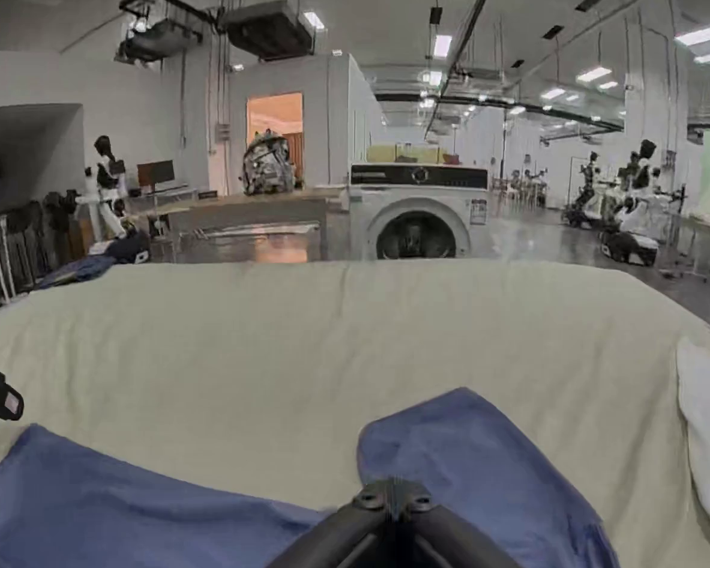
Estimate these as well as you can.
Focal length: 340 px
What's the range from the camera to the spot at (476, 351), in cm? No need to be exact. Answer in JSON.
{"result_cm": 45}

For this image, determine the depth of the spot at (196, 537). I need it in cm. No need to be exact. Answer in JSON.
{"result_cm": 21}

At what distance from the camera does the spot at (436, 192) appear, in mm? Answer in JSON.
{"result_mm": 1336}

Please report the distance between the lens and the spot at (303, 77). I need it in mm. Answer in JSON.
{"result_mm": 5565}

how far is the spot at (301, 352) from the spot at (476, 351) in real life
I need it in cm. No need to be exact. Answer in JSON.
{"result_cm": 25}

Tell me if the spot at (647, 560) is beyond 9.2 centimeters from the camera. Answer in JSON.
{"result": true}

